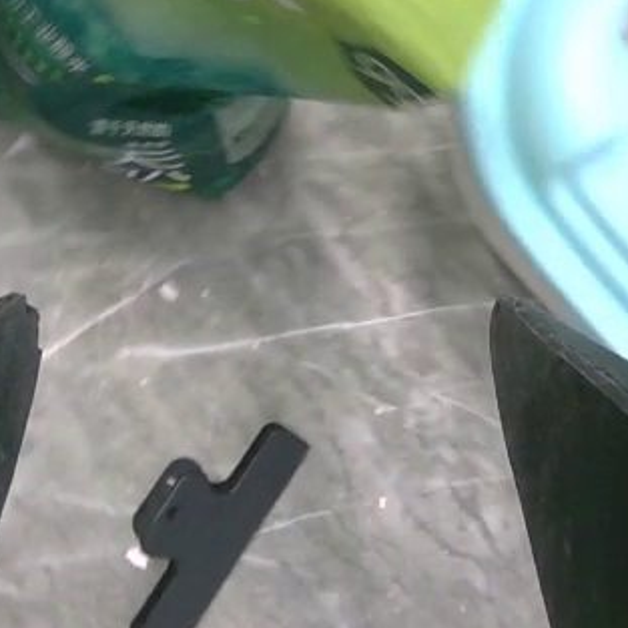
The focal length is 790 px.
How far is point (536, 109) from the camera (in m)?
0.259
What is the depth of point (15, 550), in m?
0.308
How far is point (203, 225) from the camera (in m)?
0.341
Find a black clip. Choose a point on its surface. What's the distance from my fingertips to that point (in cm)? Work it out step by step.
Where the fingertips would meet: pixel (261, 310), depth ≈ 14.9 cm
Black clip: pixel (197, 522), depth ≈ 30.6 cm
Forward = object depth − fingertip depth = 30.6 − 14.9 = 15.7 cm
Right of the fingertips ≈ -3.1 cm
Down from the fingertips ≈ 10.2 cm
Straight-line distance = √(forward² + right² + down²) = √(15.7² + (-3.1)² + 10.2²) = 19.0 cm
